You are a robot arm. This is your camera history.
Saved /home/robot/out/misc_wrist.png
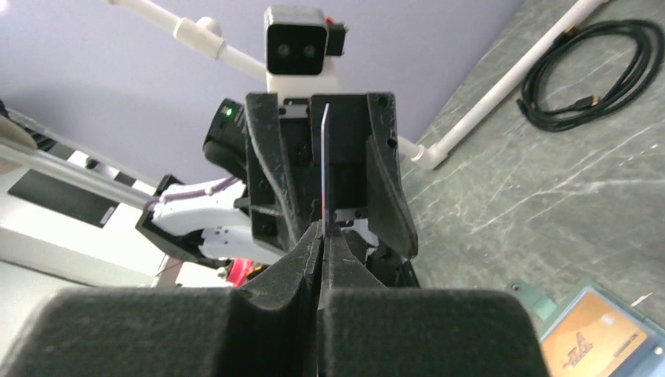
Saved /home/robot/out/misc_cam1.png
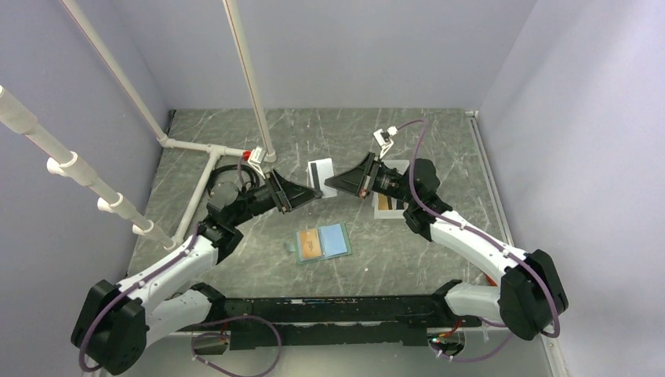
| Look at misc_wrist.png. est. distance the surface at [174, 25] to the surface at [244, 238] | 32.2 cm |
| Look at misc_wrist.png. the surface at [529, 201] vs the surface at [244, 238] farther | the surface at [244, 238] |
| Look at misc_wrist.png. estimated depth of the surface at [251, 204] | 22.7 cm |
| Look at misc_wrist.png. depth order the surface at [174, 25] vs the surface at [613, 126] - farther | the surface at [174, 25] |
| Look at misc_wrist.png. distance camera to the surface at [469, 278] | 45.8 cm |
